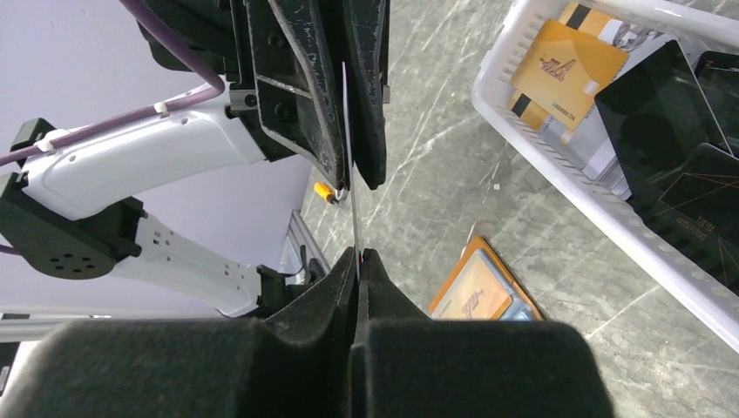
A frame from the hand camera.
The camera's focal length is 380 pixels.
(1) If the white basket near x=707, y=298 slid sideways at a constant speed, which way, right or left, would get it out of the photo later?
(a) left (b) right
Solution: (a) left
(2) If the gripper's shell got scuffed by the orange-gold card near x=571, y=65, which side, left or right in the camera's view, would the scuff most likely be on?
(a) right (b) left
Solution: (a) right
